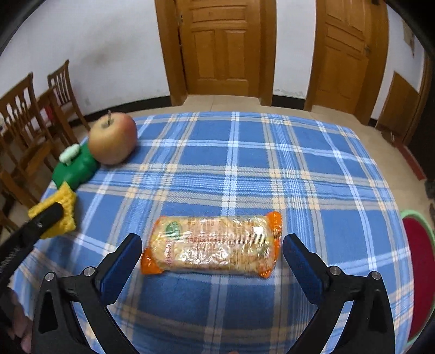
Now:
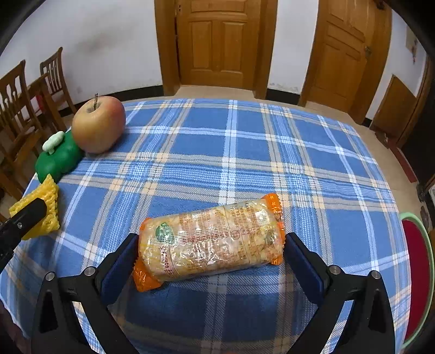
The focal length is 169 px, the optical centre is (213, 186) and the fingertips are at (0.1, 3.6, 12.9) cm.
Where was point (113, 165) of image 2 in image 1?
[128, 176]
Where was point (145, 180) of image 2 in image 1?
[157, 188]
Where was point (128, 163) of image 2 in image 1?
[141, 173]
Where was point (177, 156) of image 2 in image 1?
[185, 167]
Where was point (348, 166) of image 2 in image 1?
[345, 168]
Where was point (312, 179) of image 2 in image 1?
[308, 183]
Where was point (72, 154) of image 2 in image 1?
[88, 165]
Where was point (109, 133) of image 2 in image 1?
[123, 147]
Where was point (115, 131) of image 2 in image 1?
[129, 145]
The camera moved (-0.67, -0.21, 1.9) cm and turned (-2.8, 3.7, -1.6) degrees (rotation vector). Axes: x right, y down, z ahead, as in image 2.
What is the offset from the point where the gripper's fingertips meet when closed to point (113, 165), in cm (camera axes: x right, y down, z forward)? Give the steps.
Match in image 1: (128, 176)
Lens distortion: too large to triangulate
Estimated depth ≈ 15.0 cm
Right of the camera ≈ -10.3 cm
Down from the camera ≈ -2.1 cm
Offset = (right, down, depth) - fingertips = (-10.3, -2.1, 15.0) - (0.1, 3.6, 12.9) = (-10.4, -5.7, 2.1) cm
Would closing now pinch that exact spot? no
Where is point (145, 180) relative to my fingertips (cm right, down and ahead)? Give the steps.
Match in image 1: (157, 188)
Lens distortion: small
Corrected for the turn = (157, 188) rotated by (2.8, -3.7, 1.6) degrees = (145, 178)
Disparity in y = 178 - 180 = -2 px, too small to triangulate
Estimated depth ≈ 13.9 cm
Right of the camera ≈ -6.0 cm
Down from the camera ≈ -0.5 cm
Offset = (right, down, depth) - fingertips = (-6.0, -0.5, 13.9) - (0.1, 3.6, 12.9) = (-6.1, -4.1, 1.0) cm
Would closing now pinch that exact spot? no
